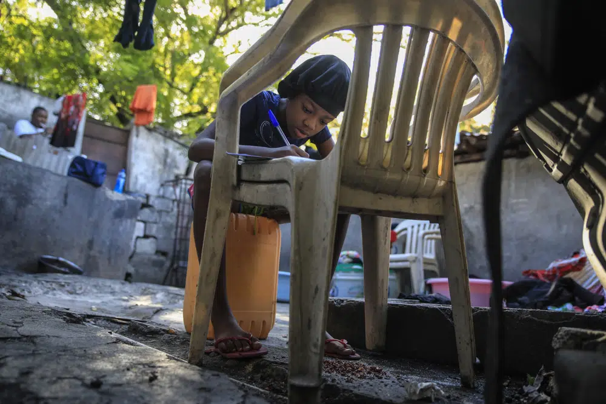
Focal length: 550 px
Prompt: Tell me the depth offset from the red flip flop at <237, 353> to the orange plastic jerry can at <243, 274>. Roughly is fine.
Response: 0.3 metres

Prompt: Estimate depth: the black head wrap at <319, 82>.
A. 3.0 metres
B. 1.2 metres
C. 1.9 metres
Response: C

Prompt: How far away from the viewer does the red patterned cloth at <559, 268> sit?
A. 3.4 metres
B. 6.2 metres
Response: A

